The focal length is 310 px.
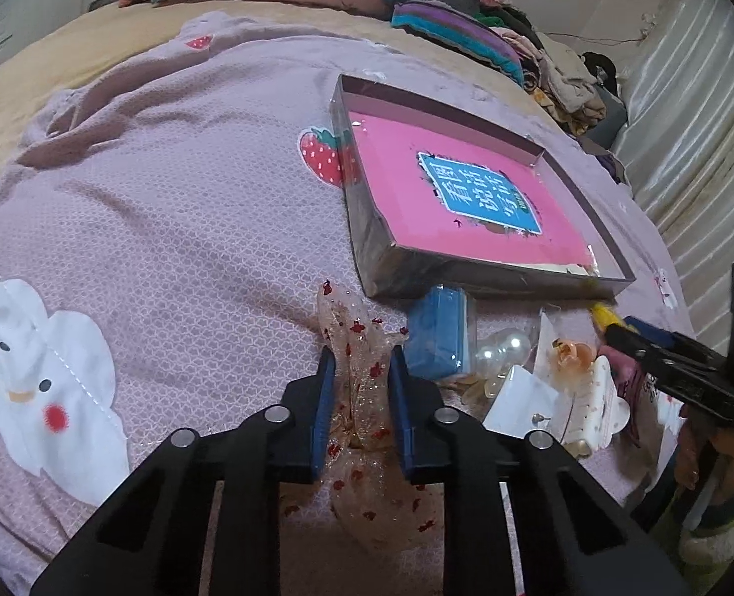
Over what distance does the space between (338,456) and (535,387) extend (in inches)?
3.89

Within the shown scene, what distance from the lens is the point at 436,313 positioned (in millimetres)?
140

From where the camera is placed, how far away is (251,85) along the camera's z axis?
0.229 metres

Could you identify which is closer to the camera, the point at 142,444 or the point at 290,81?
the point at 142,444

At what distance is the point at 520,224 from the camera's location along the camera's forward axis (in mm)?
259

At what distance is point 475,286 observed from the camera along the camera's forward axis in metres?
0.172

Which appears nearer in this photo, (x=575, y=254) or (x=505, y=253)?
(x=505, y=253)

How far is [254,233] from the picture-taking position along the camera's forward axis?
0.156 m

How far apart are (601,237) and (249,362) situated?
1.226 ft

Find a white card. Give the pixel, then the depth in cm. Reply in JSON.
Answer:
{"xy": [522, 404], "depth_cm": 12.9}

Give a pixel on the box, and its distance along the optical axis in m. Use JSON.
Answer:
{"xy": [411, 269], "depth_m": 0.147}

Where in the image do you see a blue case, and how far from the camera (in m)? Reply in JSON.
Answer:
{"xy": [439, 334], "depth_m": 0.135}

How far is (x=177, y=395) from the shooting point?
10.8 centimetres

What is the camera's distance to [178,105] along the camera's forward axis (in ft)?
0.617

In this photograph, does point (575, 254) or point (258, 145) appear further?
point (575, 254)

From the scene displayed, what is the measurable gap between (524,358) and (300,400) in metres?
0.125

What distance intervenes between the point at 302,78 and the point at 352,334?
0.292 meters

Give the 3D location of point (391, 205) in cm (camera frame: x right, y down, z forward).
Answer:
(1.7, -6.3, 20.6)

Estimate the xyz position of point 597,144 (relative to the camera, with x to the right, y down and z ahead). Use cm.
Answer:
(148.2, -95.0, 137.7)

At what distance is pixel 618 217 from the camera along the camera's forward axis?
0.425m
